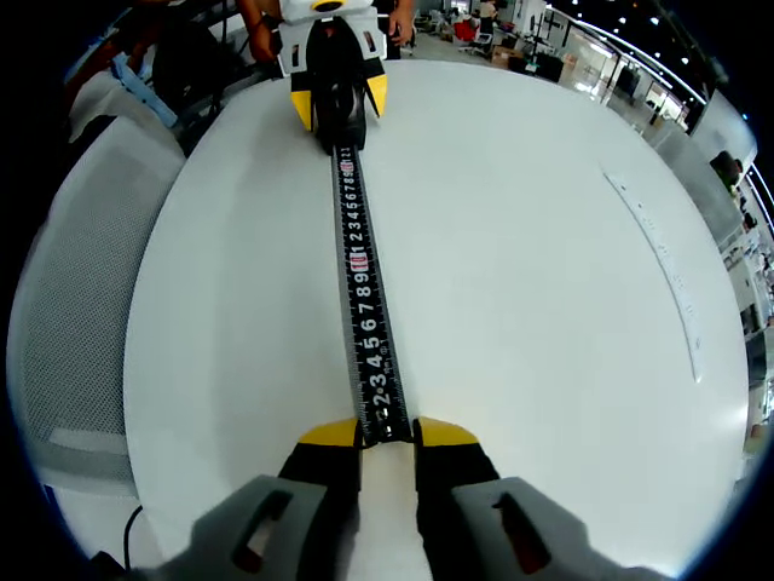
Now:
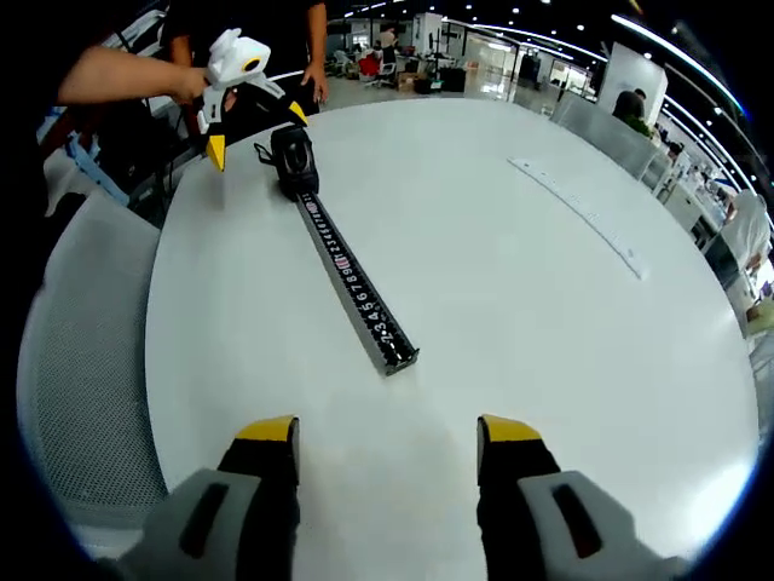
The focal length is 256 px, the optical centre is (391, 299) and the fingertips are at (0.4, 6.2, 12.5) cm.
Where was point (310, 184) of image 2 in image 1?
[353, 136]
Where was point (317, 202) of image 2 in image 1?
[356, 162]
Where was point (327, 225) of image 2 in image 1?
[357, 198]
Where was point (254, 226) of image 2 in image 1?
[281, 176]
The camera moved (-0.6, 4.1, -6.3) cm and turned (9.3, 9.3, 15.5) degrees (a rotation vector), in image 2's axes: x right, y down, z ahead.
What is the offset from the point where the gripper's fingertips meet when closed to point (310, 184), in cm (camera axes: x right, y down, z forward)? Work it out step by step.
Same point in image 1: (353, 136)
Lens distortion: noticeable, but triangulation still works here
Without the rotation = (353, 136) rotated by (-9.3, -9.3, -15.5) degrees = (278, 203)
Shift in x = 278 - 310 = -32 px
Pixels from centre = 278 - 391 = -113 px
Depth = (focal length * move right - pixels from centre * move ahead) / shift = (256 * (-0.6) - (-113) * (-6.3)) / (-32) = (-153.6 - 711.9) / (-32) = -865.5 / (-32) = 27.0 cm
Right of the camera ~ -9.7 cm
Down from the camera ~ -13.5 cm
Offset = (right, down, depth) - fingertips = (-9.7, -13.5, 27.0) - (0.4, 6.2, 12.5) = (-10.1, -19.7, 14.5) cm
Is that point where the fingertips would close? no
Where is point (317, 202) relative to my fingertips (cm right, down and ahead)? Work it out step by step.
Same point in image 1: (356, 162)
Lens distortion: noticeable, but triangulation still works here
Without the rotation = (356, 162) rotated by (-9.3, -9.3, -15.5) degrees = (287, 225)
Shift in x = 287 - 317 = -30 px
Pixels from centre = 287 - 391 = -104 px
Depth = (focal length * move right - pixels from centre * move ahead) / shift = (256 * (-0.6) - (-104) * (-6.3)) / (-30) = (-153.6 - 655.2) / (-30) = -808.8 / (-30) = 27.0 cm
Right of the camera ~ -8.5 cm
Down from the camera ~ -11.1 cm
Offset = (right, down, depth) - fingertips = (-8.5, -11.1, 27.0) - (0.4, 6.2, 12.5) = (-8.9, -17.3, 14.5) cm
Is that point where the fingertips would close? no
